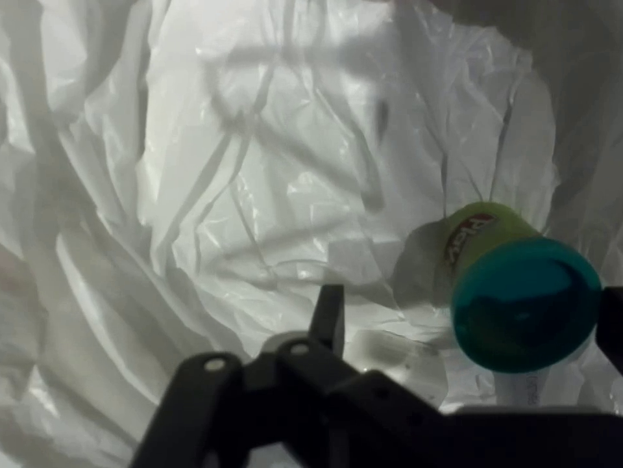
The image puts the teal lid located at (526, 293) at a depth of 15.5cm.
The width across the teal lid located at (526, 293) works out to 4.9cm.
